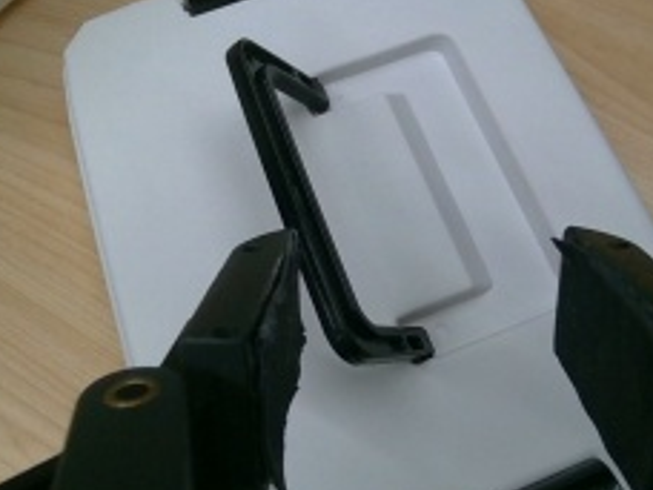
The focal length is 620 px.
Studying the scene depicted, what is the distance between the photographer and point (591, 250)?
9.0 cm

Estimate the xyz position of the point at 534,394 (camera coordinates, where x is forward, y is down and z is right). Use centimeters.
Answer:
(18.6, 4.5, 6.3)

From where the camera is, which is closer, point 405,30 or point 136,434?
point 136,434

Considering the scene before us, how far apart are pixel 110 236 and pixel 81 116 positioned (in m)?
0.051

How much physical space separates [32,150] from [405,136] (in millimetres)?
152

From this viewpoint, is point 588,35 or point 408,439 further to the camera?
point 588,35

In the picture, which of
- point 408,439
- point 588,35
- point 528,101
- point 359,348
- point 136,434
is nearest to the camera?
point 136,434

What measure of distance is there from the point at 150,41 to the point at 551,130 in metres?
0.155

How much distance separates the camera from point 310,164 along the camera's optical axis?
8.69 inches

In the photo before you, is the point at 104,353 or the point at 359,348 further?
the point at 104,353

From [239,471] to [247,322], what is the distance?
0.017 m

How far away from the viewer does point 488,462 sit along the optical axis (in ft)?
0.593

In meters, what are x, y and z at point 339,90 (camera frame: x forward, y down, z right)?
(0.233, -0.058, 0.005)

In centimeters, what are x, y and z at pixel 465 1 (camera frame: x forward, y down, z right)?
(23.4, -9.4, 5.4)

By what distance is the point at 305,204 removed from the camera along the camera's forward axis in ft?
0.550

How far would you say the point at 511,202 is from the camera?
0.210 meters

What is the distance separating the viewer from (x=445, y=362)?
192 millimetres

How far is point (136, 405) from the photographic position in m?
0.067

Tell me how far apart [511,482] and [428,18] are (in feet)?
0.545

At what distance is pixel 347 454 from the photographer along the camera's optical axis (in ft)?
0.612

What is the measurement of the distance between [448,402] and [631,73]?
0.155 metres

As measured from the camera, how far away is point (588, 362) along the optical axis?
3.52 inches

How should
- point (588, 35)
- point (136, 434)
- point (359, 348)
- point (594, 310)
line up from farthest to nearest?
point (588, 35) → point (359, 348) → point (594, 310) → point (136, 434)
